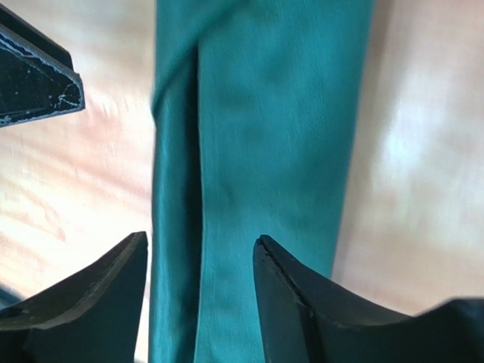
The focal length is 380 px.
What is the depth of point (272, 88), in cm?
15.3
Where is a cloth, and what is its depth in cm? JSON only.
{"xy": [259, 55], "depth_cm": 15.0}
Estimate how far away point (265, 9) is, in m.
0.145
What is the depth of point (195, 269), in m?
0.200
